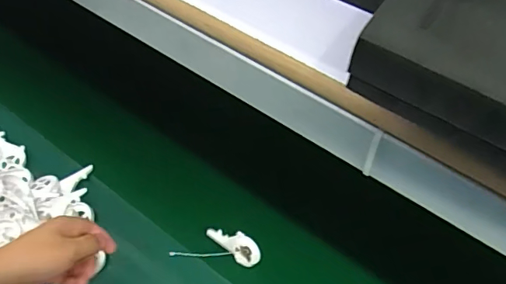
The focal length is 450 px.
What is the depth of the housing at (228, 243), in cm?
63.3
